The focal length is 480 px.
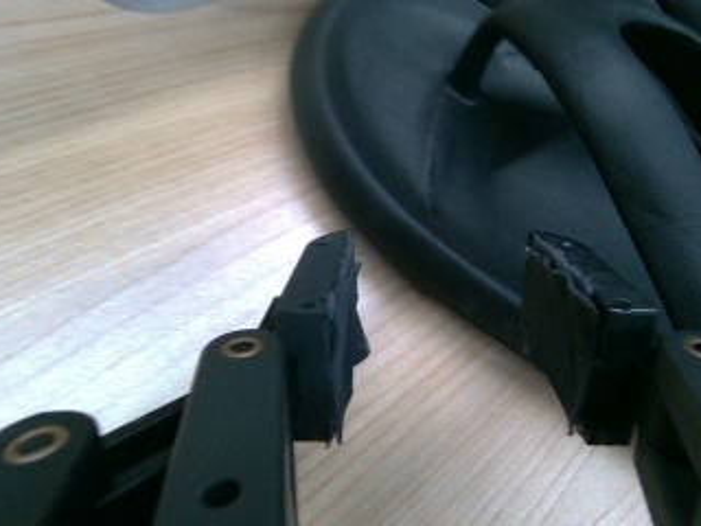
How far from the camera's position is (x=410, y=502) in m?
0.127

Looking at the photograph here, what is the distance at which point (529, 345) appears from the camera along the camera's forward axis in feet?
0.330

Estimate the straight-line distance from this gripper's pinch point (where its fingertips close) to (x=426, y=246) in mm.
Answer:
31

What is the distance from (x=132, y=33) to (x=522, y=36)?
12.4 cm

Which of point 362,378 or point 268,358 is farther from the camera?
point 362,378

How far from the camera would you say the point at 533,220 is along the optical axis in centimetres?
15.1

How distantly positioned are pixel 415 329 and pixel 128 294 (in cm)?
8.1

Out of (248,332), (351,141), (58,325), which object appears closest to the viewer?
(248,332)

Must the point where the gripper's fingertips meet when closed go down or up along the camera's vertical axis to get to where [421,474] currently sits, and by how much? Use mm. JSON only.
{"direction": "down", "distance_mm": 57}

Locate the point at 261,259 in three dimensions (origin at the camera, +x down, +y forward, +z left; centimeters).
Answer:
(-0.1, 14.3, 2.6)

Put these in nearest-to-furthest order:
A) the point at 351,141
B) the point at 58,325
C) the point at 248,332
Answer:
the point at 248,332 < the point at 58,325 < the point at 351,141

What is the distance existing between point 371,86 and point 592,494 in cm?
14.7

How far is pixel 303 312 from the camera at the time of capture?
74mm

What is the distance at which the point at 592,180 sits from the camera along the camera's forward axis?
0.164 meters

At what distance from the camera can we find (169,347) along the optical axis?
129 mm

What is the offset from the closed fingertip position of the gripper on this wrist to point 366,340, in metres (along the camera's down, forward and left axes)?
(0.021, 0.029, 0.015)

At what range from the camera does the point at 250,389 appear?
64mm

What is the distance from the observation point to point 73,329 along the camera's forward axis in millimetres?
125

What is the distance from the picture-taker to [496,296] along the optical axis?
0.131m

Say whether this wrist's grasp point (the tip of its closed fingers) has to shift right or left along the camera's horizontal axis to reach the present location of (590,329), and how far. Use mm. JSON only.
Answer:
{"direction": "right", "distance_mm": 18}

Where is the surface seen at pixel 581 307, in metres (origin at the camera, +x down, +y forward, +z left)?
(0.007, 0.074, -0.038)

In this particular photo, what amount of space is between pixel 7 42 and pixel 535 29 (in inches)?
6.05

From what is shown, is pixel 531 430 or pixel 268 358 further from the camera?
pixel 531 430

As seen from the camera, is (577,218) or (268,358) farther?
(577,218)

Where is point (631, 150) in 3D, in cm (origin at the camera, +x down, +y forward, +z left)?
(-2.9, 11.7, -7.3)

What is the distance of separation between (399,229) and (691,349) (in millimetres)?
88

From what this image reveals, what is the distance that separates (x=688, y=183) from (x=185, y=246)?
137 millimetres
